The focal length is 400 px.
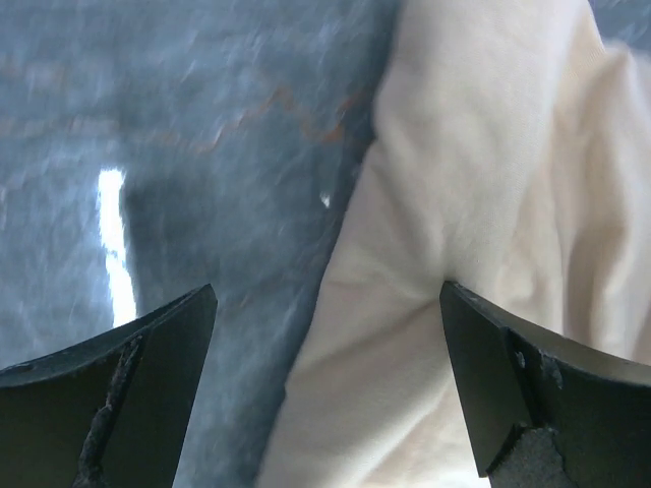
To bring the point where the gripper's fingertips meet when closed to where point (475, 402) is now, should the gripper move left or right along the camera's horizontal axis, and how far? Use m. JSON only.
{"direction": "right", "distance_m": 0.044}

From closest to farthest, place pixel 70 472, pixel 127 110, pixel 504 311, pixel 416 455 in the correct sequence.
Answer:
1. pixel 70 472
2. pixel 504 311
3. pixel 127 110
4. pixel 416 455

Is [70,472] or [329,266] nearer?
[70,472]

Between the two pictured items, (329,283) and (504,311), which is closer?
(504,311)

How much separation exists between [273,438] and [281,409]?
0.014m

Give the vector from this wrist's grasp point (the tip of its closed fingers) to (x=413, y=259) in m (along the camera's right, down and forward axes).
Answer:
(0.033, -0.013, 0.002)

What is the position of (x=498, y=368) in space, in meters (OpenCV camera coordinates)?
(0.042, 0.031, 0.099)

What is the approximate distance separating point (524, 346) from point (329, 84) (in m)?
0.117

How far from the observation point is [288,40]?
0.148m

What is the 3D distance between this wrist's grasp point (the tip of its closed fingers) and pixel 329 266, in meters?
0.014

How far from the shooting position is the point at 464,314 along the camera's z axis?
12.4 cm

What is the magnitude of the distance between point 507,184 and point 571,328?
0.277ft

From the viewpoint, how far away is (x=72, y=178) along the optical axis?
0.454 ft

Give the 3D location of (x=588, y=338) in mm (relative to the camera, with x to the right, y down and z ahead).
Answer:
(121, 43, 185)

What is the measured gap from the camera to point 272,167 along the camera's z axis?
0.156 metres

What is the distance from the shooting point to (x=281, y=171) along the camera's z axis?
15.8cm

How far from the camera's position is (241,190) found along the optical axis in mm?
155

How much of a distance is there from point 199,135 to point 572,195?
0.518 ft

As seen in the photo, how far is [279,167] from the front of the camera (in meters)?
0.157

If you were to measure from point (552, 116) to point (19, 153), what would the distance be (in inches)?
7.92

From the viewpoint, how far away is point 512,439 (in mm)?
92

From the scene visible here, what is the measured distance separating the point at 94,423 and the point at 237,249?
9.1 cm

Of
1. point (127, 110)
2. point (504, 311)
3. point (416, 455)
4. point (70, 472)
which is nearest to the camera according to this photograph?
point (70, 472)

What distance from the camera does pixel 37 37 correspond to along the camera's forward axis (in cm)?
12.7

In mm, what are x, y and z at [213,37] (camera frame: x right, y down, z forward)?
(-42, -74, 141)

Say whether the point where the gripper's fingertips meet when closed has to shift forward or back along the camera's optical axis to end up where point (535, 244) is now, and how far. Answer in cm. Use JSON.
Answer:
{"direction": "forward", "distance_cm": 2.2}

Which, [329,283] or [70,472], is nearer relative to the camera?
[70,472]
